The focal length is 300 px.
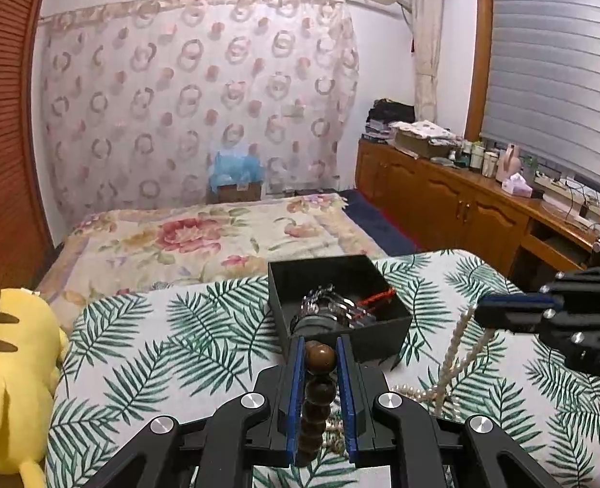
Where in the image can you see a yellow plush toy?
[3, 395]

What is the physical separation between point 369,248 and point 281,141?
1302 millimetres

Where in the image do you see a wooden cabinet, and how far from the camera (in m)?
(456, 206), 1.474 m

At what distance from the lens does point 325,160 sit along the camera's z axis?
2.183m

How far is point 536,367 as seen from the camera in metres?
0.264

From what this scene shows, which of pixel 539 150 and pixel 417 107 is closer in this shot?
pixel 539 150

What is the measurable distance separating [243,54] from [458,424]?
2.180m

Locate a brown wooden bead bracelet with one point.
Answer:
(320, 389)

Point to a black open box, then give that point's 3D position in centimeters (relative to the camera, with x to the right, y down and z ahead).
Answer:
[335, 299], at (4.5, 7.0, 37.1)

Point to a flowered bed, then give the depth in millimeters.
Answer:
(205, 236), 1137 millimeters

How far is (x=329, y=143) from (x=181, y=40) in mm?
1338

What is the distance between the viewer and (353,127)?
2.238 meters

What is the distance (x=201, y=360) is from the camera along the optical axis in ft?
0.927

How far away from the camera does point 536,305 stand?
133 millimetres

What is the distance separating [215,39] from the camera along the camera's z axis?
62.60 inches

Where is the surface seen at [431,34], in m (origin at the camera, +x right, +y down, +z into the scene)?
(0.940, -1.618, 1.672)

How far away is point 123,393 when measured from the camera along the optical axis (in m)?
0.231

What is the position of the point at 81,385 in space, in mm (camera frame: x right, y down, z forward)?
(-240, 143, 226)

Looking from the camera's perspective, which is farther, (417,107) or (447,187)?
(417,107)

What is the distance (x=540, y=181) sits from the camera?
127.0 centimetres

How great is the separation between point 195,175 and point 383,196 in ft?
4.482

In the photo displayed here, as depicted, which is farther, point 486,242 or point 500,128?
point 500,128

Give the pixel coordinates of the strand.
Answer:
(454, 345)
